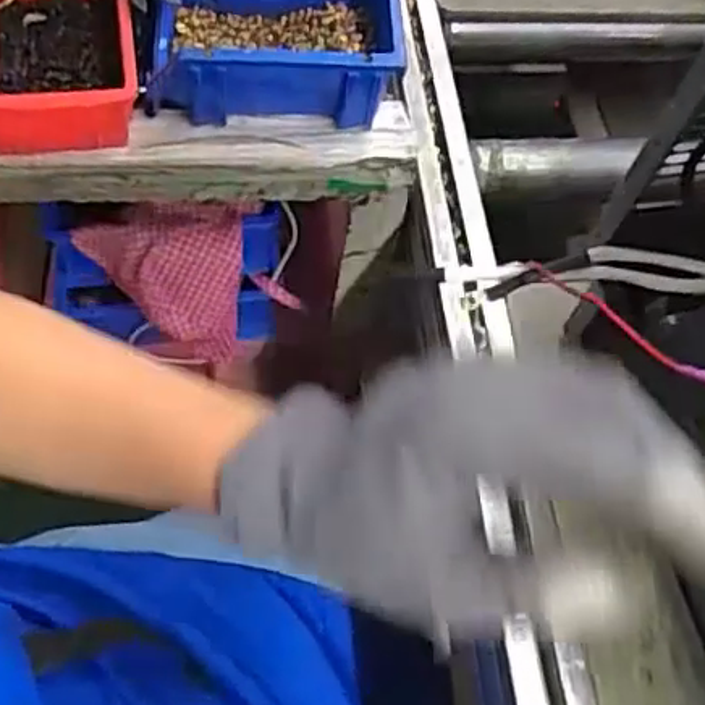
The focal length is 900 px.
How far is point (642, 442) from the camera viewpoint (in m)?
0.27

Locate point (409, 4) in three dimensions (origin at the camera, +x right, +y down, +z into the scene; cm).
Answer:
(4.7, -28.3, 69.8)

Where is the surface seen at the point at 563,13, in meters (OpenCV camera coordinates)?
(0.170, -0.273, 0.699)

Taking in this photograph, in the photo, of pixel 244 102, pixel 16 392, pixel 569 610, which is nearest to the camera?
pixel 569 610

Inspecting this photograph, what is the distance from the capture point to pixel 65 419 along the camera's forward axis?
35.1 centimetres

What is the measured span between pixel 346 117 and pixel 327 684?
357 millimetres

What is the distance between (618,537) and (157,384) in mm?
179

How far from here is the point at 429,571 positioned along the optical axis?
0.916 feet

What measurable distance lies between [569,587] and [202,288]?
54.4cm

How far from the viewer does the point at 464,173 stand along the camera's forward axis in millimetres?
618

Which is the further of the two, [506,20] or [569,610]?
[506,20]

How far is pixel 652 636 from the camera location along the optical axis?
1.621ft

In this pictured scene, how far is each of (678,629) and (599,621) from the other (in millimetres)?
251

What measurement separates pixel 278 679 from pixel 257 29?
412 millimetres

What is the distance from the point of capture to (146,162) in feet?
1.81

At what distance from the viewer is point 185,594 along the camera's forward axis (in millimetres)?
576

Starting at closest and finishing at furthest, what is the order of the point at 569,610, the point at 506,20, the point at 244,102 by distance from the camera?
the point at 569,610, the point at 244,102, the point at 506,20

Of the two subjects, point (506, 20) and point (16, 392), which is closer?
point (16, 392)

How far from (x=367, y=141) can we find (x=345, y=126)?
1.9 cm

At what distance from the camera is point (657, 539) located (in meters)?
0.26

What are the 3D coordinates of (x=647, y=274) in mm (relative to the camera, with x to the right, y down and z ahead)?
(152, -43, 477)

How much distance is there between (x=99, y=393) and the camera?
0.35 meters
